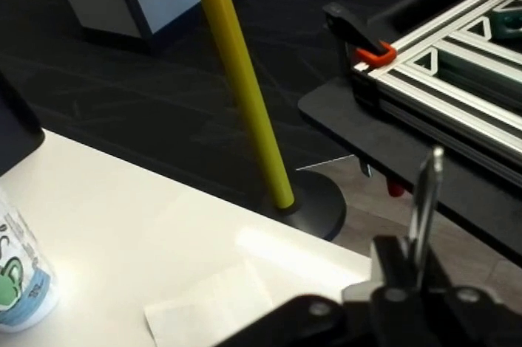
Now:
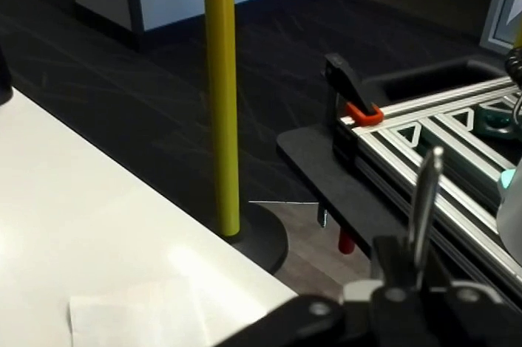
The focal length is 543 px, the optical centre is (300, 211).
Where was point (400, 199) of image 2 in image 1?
[434, 131]
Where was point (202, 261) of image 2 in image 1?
[254, 244]
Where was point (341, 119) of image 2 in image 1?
[355, 67]
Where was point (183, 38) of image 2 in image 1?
[189, 29]
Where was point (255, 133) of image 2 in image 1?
[284, 101]
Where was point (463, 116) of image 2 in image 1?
[478, 27]
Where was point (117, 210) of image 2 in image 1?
[165, 216]
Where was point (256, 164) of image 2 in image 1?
[294, 131]
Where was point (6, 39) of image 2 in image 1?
[31, 81]
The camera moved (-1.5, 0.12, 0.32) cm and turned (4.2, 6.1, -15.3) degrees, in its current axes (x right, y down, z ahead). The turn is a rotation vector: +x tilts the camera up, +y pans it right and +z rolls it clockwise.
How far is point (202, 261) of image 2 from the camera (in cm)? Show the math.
In image 1: (254, 244)
Lens distortion: small
With the camera's turn undone = (254, 244) rotated by (-4.2, -6.1, 15.3) degrees = (183, 263)
Shift in x = 183 - 202 = -19 px
Pixels from centre = 183 - 300 = -117 px
Depth = (focal length × move right - pixels from centre × move ahead) / shift = (543 × (-1.5) - (-117) × 0.32) / (-19) = (-814.5 - (-37.44)) / (-19) = -777.06 / (-19) = 40.9 cm
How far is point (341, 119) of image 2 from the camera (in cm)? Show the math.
In image 1: (355, 67)
Lens distortion: small
With the camera's turn undone = (355, 67) rotated by (-4.2, -6.1, 15.3) degrees = (327, 121)
Shift in x = 327 - 341 = -14 px
Pixels from centre = 327 - 300 = 27 px
Depth = (focal length × move right - pixels from centre × move ahead) / shift = (543 × (-1.5) - 27 × 0.32) / (-14) = (-814.5 - 8.64) / (-14) = -823.14 / (-14) = 58.8 cm
